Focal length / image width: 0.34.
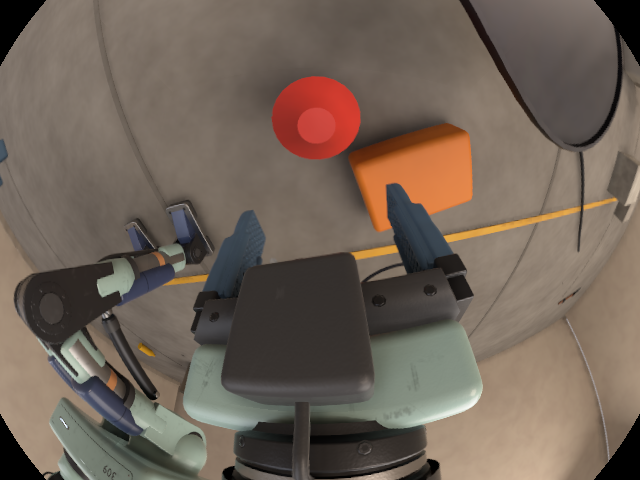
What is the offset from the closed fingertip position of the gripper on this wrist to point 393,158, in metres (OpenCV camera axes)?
(0.114, -0.107, 0.157)

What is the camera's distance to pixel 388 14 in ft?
0.69

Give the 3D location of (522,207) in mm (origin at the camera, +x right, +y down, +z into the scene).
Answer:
(612, -98, 458)

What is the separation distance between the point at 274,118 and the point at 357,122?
0.08 m

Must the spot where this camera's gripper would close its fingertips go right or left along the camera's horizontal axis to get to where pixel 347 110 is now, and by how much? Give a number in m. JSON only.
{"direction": "right", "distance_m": 0.024}

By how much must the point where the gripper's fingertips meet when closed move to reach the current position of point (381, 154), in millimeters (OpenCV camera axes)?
(96, -115, 163)

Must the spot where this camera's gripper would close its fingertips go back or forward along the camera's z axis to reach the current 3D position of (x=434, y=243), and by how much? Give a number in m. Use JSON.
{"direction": "back", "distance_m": 0.065}

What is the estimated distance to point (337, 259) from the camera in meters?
0.06

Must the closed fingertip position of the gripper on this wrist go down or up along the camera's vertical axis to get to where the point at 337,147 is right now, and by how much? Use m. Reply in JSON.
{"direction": "up", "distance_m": 0.072}

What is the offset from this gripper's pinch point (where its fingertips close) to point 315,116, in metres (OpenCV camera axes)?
(-0.005, -0.081, 0.004)

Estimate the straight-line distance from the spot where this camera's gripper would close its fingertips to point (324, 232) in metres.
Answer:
0.35

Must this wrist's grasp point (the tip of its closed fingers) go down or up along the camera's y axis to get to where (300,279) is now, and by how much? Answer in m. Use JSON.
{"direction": "down", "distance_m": 0.030}

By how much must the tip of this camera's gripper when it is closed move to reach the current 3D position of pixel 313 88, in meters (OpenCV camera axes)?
(-0.007, -0.116, 0.008)

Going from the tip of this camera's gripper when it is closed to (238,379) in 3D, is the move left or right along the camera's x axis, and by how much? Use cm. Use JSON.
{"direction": "left", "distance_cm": 1.7}

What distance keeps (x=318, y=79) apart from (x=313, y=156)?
0.265 feet

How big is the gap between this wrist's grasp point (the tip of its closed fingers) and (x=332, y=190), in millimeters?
292

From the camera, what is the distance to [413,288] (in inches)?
2.65

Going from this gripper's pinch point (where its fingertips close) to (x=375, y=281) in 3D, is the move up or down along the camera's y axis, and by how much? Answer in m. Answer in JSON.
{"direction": "down", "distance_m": 0.034}

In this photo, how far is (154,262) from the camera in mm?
316

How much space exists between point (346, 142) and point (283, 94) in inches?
3.14
